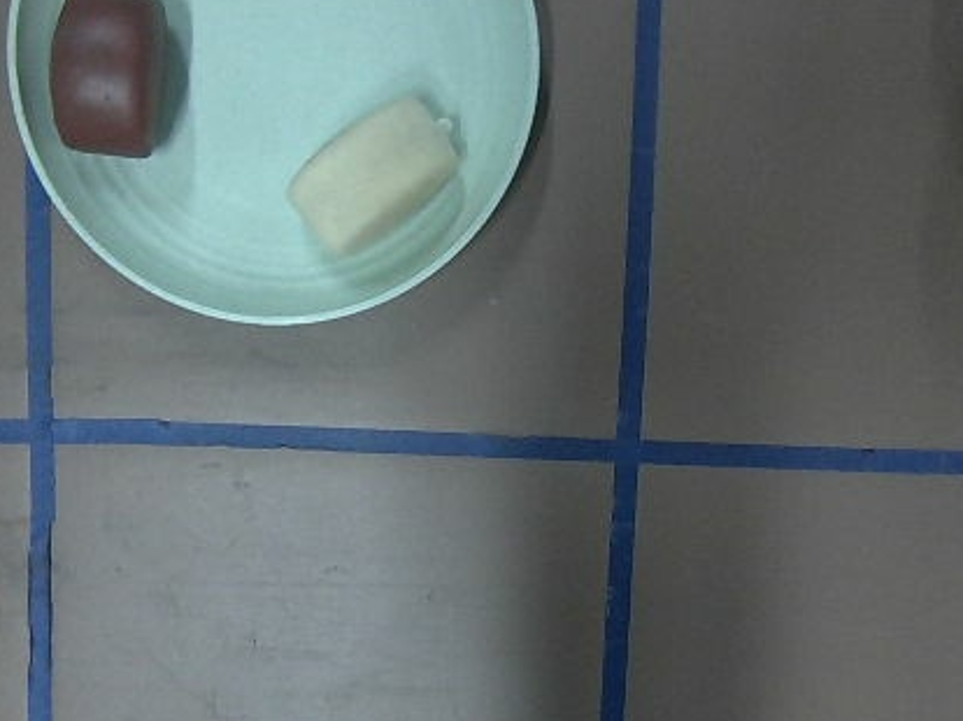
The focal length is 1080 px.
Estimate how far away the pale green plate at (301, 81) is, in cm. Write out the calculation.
Actual size ≈ 19.8 cm
Edge pixels: (10, 81), (536, 81)
Apparent size = 536 − 10 = 526 px
Distance = focal length × actual size / apparent size = 1080 × 19.8 / 526 = 40.7 cm
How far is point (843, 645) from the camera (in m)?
0.453
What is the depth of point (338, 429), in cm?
44.2
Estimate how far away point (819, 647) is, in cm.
45.3
